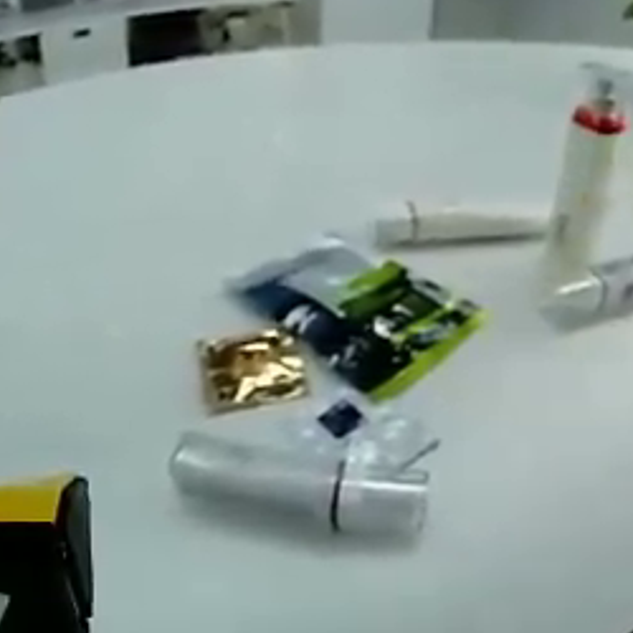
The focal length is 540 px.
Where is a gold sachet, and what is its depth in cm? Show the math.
Location: (254, 370)
Edges: (203, 378), (305, 360)
Apparent span = √((305 − 203)² + (378 − 360)²) = 104 px
True span ≈ 6.4 cm
Distance from the camera = focal length × true span ÷ apparent span = 540 × 6.4 ÷ 104 = 33.2 cm
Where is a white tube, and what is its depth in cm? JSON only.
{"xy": [464, 224], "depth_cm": 44.6}
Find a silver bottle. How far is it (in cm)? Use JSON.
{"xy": [297, 484], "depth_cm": 22.3}
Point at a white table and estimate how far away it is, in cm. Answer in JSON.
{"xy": [140, 175], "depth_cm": 55.0}
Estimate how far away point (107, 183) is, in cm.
53.3
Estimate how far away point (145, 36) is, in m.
2.83
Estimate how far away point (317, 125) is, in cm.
69.2
